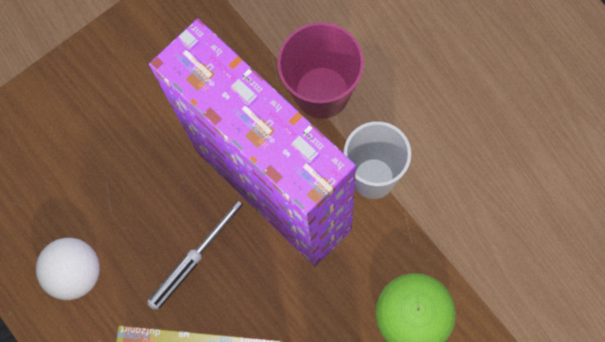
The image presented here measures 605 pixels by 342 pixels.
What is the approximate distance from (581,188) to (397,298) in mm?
258

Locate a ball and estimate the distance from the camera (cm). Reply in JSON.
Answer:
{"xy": [67, 268], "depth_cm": 96.9}

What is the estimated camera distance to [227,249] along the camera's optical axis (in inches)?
40.72

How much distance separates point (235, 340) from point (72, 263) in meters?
0.256

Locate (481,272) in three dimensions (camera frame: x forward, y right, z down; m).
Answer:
(1.018, 0.195, 0.111)

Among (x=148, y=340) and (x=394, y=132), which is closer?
(x=148, y=340)

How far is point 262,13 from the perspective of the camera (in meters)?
1.105

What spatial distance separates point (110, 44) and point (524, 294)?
0.555 meters

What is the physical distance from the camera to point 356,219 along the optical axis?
103.7 cm

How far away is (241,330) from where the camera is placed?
1.011 m

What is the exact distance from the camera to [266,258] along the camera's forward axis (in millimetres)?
1030

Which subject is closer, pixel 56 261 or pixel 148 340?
pixel 148 340

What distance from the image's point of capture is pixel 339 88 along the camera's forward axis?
1073 mm

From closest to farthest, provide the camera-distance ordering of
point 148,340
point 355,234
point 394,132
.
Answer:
point 148,340, point 394,132, point 355,234

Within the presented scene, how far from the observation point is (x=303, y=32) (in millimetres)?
1000

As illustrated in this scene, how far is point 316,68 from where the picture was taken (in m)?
1.080

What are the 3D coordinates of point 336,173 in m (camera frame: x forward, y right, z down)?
(0.763, 0.028, 0.002)

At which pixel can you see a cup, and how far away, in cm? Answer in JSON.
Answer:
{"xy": [377, 157], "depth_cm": 104.3}

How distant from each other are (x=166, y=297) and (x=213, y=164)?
0.505 feet
